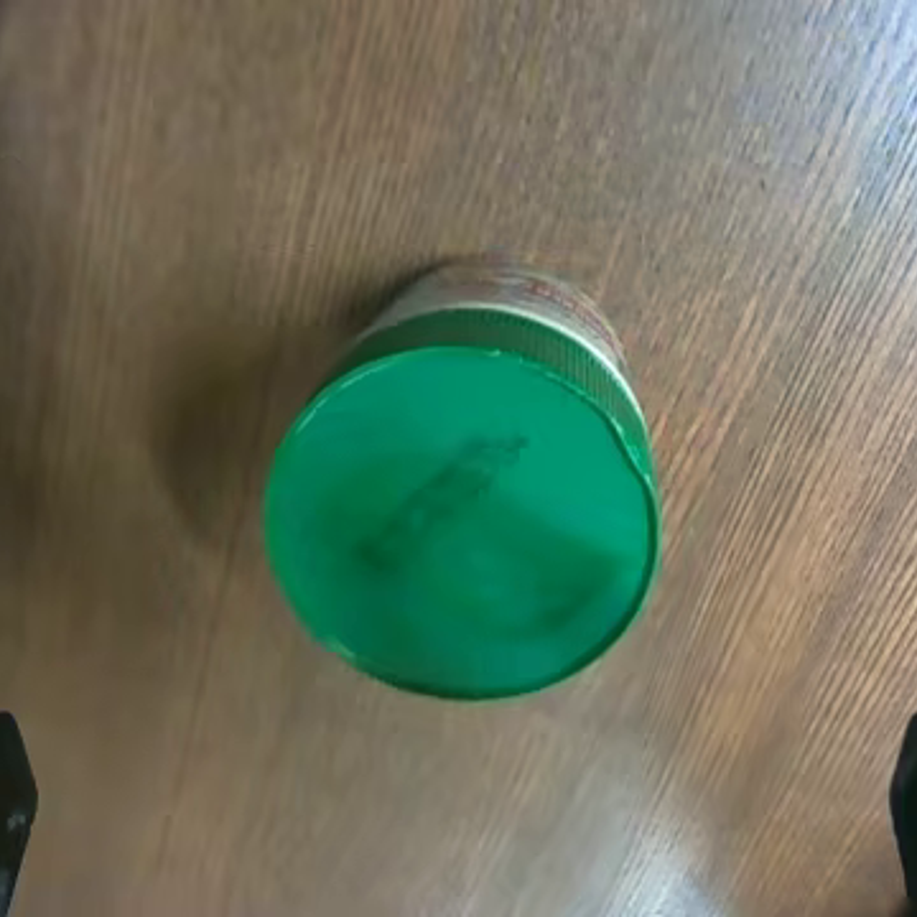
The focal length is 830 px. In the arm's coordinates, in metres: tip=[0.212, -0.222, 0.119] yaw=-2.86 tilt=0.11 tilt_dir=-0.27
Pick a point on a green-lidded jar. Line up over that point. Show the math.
Green-lidded jar: at (464, 495)
Spot straight below the gripper: (497, 565)
Offset right in the picture ≈ -0.006 m
Offset up in the picture ≈ 0.012 m
Picture right, in the arm's axes = (cos(yaw), sin(yaw)) = (cos(-2.86), sin(-2.86)) = (-0.961, -0.278)
Picture up, in the arm's axes = (-sin(yaw), cos(yaw)) = (0.278, -0.961)
Move = offset right × picture right + offset up × picture up = -0.006 × (-0.961, -0.278) + 0.012 × (0.278, -0.961) = (0.009, -0.010) m
Goal = tip + move = (0.212, -0.222) + (0.009, -0.010) = (0.221, -0.232) m
Distance to move = √(0.009² + (-0.010)²) = 0.013 m
Lined up before moving (within 0.02 m)? 0.013 < 0.02, so yes
